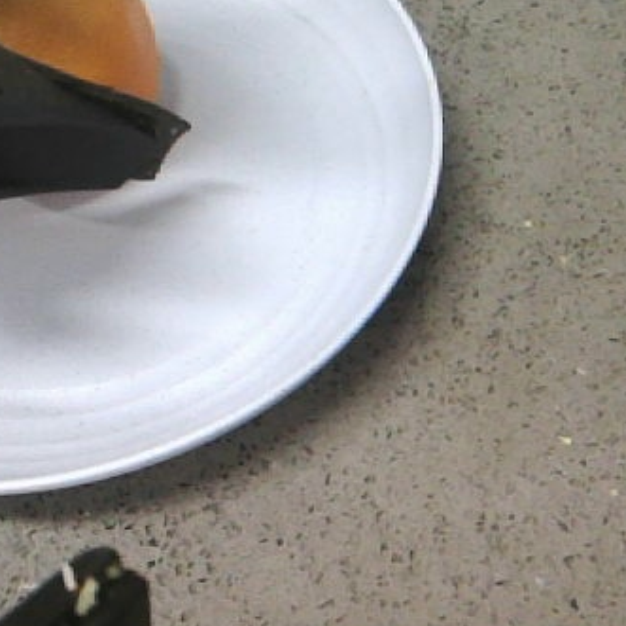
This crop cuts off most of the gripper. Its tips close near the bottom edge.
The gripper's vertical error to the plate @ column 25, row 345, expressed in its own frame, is 2 cm down.
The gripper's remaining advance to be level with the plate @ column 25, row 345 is 15 cm.
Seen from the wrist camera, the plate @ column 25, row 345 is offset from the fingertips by 11 cm left.
